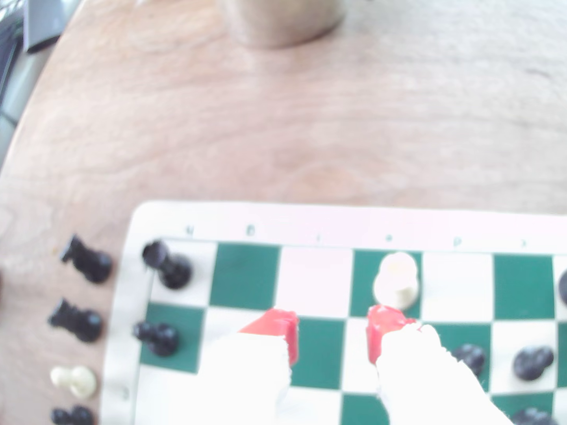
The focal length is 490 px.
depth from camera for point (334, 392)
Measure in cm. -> approx. 22.3 centimeters
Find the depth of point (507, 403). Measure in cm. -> approx. 20.3 centimeters
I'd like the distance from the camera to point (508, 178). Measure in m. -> approx. 0.252 meters
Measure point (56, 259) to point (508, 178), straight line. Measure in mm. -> approx. 285 millimeters
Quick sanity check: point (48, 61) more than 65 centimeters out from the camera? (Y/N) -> N
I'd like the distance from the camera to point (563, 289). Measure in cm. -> approx. 21.5 centimeters
